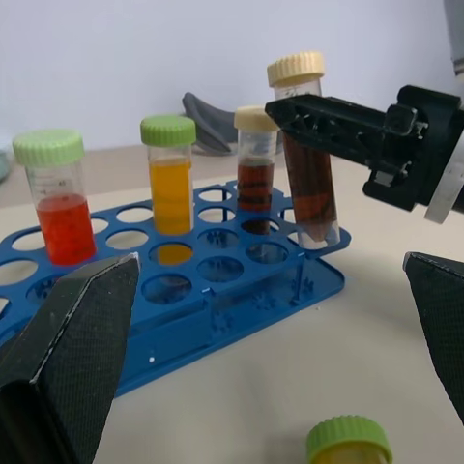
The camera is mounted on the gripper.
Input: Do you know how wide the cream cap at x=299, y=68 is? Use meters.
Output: I'd put it at 0.016 meters.
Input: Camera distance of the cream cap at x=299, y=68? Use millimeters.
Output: It's roughly 214 millimeters from the lens.
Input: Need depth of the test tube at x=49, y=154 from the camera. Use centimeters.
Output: It's about 19.2 centimeters away.
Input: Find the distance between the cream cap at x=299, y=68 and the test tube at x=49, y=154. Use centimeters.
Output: I get 14.3 centimeters.
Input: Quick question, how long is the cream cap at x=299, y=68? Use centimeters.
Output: About 3.3 centimeters.
